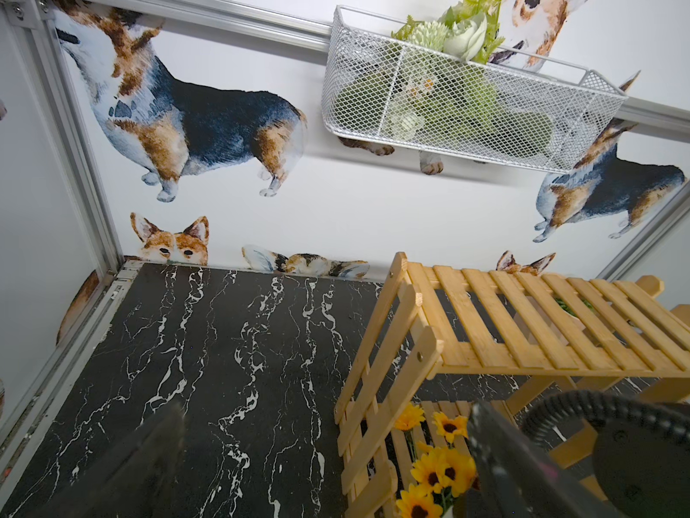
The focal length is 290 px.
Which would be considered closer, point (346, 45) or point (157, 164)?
point (346, 45)

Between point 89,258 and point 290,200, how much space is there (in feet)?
1.27

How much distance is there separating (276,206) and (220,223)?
120 mm

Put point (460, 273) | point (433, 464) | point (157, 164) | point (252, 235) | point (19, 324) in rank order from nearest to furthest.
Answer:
1. point (433, 464)
2. point (460, 273)
3. point (19, 324)
4. point (157, 164)
5. point (252, 235)

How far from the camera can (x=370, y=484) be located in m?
0.29

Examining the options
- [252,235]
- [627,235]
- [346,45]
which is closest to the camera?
[346,45]

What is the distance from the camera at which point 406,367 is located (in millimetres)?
232

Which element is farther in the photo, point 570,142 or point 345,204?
point 345,204

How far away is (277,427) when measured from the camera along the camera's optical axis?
1.336ft

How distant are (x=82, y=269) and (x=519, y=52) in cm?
82.1

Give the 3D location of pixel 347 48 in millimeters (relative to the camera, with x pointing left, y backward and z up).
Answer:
(-2, -332, 228)

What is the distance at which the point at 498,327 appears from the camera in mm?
243

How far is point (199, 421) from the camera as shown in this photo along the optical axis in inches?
15.22

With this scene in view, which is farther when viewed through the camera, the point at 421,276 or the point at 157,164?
the point at 157,164

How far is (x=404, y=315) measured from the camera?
0.24 m

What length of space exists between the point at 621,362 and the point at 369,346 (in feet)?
0.69

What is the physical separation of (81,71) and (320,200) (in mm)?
405

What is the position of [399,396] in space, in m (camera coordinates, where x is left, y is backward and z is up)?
(-0.043, -0.239, -0.104)

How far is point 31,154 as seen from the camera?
364mm

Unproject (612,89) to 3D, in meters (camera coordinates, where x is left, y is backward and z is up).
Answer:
(-0.373, -0.425, 0.223)

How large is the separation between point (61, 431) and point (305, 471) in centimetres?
30.8

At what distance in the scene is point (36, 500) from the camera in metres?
0.29

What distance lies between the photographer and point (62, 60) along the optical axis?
0.37 meters
